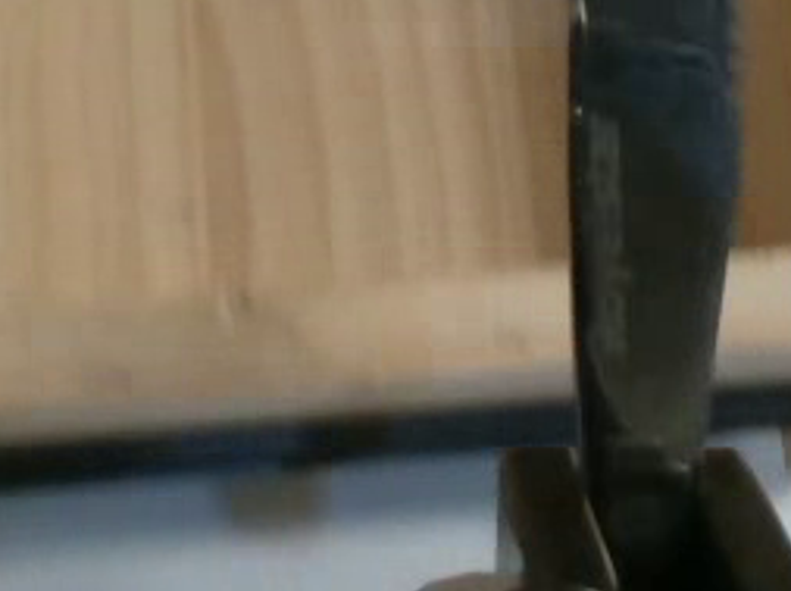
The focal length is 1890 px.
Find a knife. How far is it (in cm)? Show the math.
Position in the image: (651, 139)
Opposite edges: (573, 32), (733, 32)
Apparent size = 733 - 573 = 160 px
Real size ~ 1.4 cm
Distance = focal length * real size / apparent size = 1890 * 1.4 / 160 = 16.5 cm
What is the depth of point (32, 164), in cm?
39.0
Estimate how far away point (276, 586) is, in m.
0.378
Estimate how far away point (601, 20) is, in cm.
16.8
